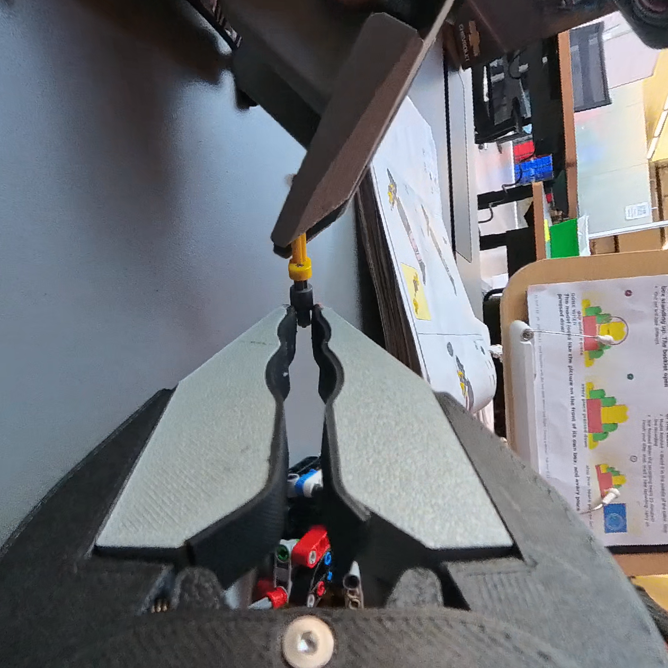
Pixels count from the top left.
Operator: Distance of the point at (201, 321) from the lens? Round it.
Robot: 6 inches
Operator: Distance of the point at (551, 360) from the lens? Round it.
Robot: 18 inches
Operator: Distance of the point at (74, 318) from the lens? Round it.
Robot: 5 inches
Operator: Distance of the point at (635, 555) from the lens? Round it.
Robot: 18 inches
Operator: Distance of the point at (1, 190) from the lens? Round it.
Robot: 4 inches
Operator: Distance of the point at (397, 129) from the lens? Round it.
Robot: 14 inches
